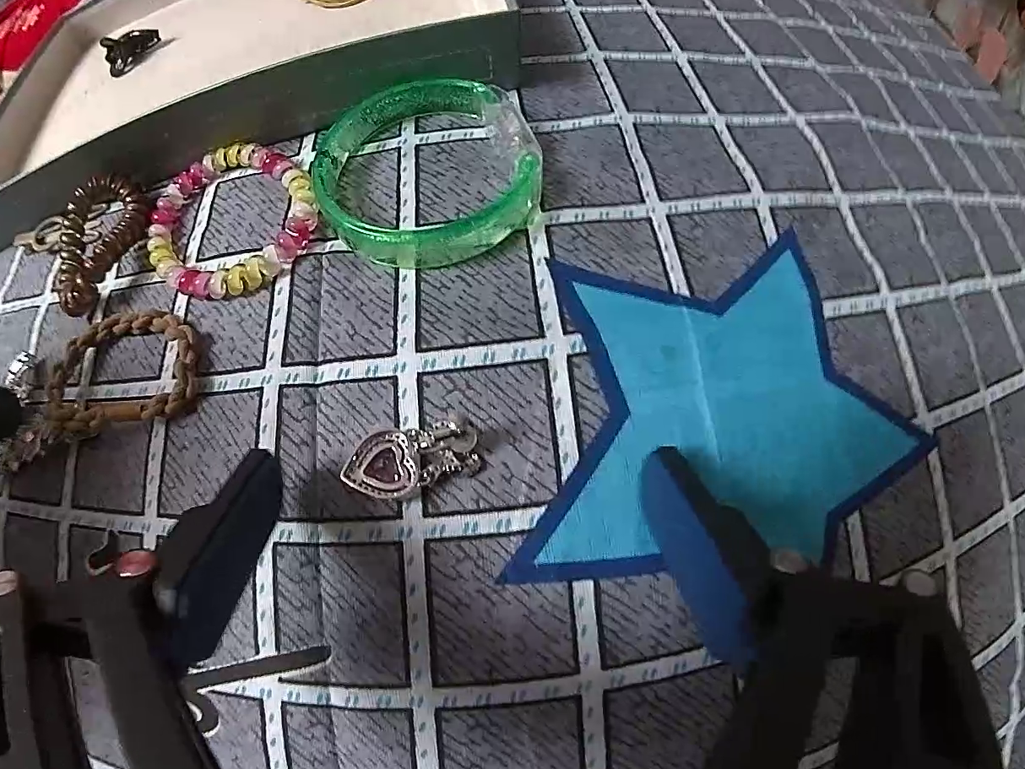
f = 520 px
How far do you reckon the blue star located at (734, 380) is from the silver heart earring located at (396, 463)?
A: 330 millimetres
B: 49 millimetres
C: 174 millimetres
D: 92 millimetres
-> D
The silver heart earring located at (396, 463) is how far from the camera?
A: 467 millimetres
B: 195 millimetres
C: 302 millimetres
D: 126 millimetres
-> D
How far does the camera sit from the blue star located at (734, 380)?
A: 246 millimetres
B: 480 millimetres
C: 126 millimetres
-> C
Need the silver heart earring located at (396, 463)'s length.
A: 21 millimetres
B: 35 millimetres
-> B
